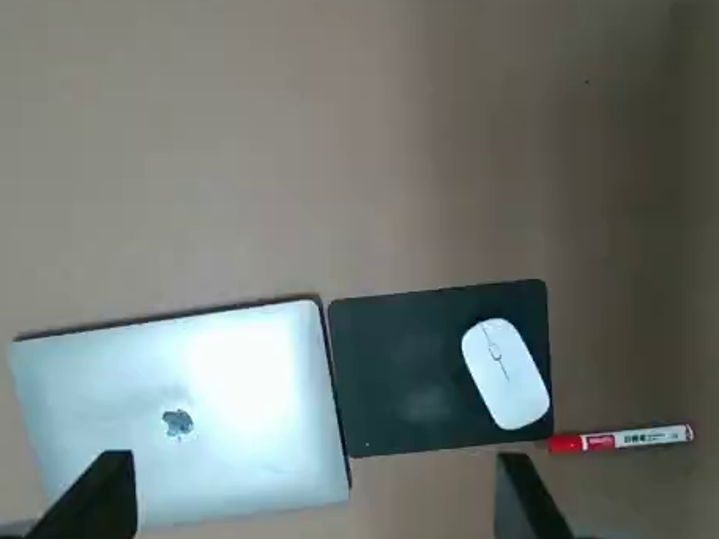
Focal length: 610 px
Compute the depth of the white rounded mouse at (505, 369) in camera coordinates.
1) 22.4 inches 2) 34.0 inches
1
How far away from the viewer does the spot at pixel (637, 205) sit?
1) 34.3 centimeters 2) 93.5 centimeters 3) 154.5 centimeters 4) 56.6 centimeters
4
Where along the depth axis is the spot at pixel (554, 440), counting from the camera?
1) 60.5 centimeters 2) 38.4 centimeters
1
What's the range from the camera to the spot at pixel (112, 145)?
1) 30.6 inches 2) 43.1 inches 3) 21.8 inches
3
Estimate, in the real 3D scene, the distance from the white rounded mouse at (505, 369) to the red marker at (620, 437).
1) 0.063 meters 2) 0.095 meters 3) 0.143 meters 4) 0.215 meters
3
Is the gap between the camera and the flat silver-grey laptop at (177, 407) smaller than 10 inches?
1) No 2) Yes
1
